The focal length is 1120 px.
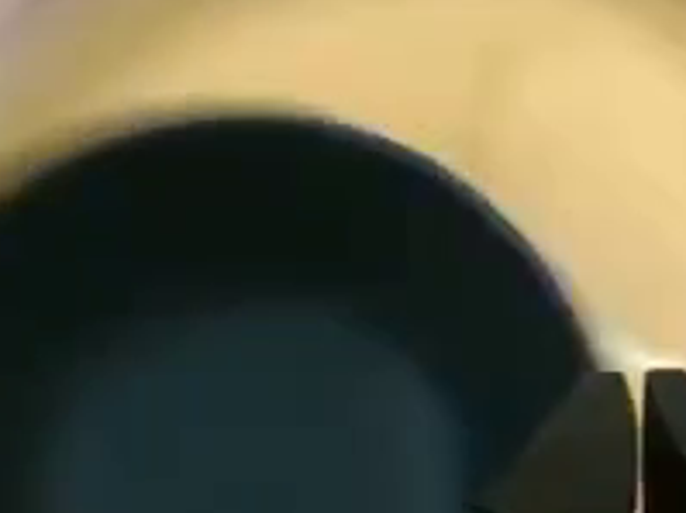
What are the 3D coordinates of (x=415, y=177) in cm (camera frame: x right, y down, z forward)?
(1.5, -1.5, 21.6)

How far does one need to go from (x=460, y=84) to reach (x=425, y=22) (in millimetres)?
19

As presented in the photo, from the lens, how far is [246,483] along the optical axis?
23.5 cm

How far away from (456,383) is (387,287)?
0.96 inches

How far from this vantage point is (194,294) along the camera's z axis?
237 millimetres

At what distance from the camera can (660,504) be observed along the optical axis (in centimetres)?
8.7

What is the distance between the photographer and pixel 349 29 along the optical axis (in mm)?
292

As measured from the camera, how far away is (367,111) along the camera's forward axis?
0.951ft

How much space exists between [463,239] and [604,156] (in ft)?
0.266

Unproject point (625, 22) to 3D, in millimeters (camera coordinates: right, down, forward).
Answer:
(74, -62, 284)

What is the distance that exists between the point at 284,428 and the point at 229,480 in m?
0.015

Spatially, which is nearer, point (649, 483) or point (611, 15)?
point (649, 483)

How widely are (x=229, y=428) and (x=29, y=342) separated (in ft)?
0.140

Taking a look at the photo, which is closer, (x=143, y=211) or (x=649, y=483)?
(x=649, y=483)

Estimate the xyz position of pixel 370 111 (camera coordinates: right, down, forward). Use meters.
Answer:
(0.008, -0.038, 0.290)

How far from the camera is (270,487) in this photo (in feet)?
0.768

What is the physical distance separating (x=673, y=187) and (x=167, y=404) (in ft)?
0.446

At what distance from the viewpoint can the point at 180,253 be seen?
0.233 m

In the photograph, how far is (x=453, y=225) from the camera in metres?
0.218

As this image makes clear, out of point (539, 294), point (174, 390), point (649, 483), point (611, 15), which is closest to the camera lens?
point (649, 483)

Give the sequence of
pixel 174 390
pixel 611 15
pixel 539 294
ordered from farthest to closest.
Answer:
1. pixel 611 15
2. pixel 174 390
3. pixel 539 294

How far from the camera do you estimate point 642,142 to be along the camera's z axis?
0.282 meters

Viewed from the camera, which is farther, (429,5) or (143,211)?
(429,5)
